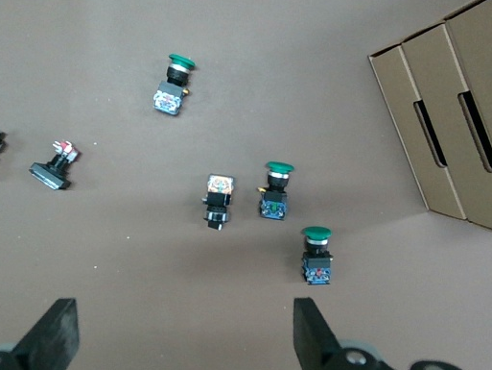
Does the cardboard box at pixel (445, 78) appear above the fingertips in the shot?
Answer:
Yes.
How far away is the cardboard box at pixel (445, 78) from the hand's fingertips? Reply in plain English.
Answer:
The gap from the gripper tips to the cardboard box at pixel (445, 78) is around 375 millimetres.
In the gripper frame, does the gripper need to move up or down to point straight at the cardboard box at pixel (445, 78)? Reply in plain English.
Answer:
In the end effector's frame, pointing straight at the cardboard box at pixel (445, 78) requires the gripper to move up.
